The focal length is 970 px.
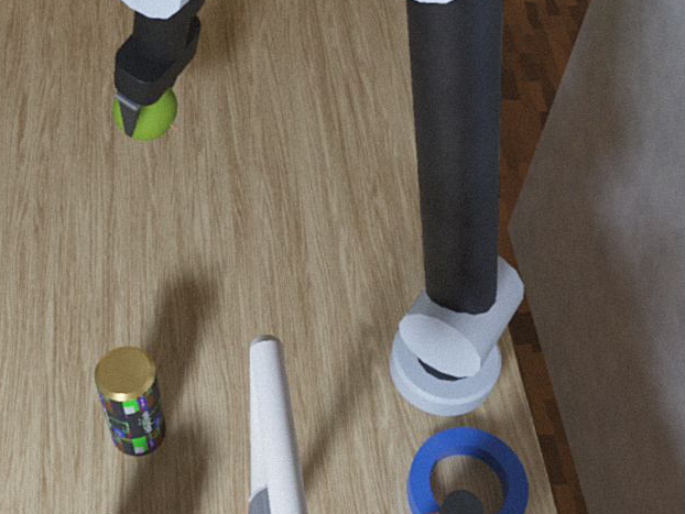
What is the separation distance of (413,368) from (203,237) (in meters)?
0.29

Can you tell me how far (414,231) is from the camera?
1121mm

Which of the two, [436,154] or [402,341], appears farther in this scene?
[402,341]

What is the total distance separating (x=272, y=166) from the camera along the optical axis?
1.16 meters

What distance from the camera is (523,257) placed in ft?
6.93

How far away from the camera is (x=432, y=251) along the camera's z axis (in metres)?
0.83

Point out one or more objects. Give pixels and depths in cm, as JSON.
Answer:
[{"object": "can", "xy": [131, 400], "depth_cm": 84.1}]

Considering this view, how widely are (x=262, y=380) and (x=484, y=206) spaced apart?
0.31 metres

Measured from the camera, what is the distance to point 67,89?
1.20 m

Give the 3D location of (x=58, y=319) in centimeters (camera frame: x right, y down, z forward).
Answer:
(-29.9, 6.6, 102.3)

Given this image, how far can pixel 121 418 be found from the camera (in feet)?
2.85

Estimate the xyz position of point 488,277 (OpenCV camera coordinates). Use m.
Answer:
(0.127, 0.018, 0.850)

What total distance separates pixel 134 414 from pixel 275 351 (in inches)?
14.54

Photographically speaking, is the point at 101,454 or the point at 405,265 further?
the point at 405,265

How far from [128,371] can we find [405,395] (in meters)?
0.29

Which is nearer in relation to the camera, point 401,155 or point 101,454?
point 101,454

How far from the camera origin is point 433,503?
919 millimetres

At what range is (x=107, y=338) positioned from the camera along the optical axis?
39.98 inches
